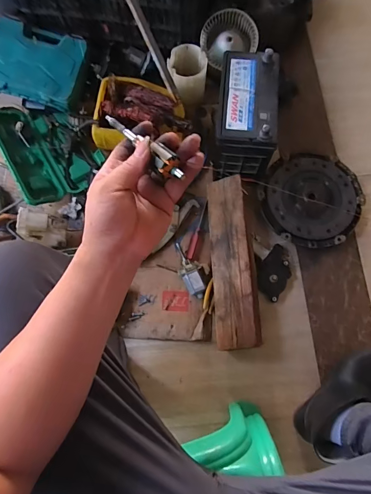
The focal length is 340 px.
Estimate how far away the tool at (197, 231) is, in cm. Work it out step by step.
Edges: (204, 204), (194, 261)
Physical size parallel to the image plane ≈ 14.2 cm
Size in pixels = √((204 - 194)² + (261 - 204)²) = 58 px
Distance from the camera = focal length × physical size / size in pixels = 340 × 14.2 / 58 = 83.2 cm
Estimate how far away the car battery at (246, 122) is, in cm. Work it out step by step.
Edges: (250, 53), (244, 177)
Physical size parallel to the image plane ≈ 28.8 cm
Size in pixels = √((250 - 244)² + (177 - 53)²) = 124 px
Distance from the camera = focal length × physical size / size in pixels = 340 × 28.8 / 124 = 79.0 cm
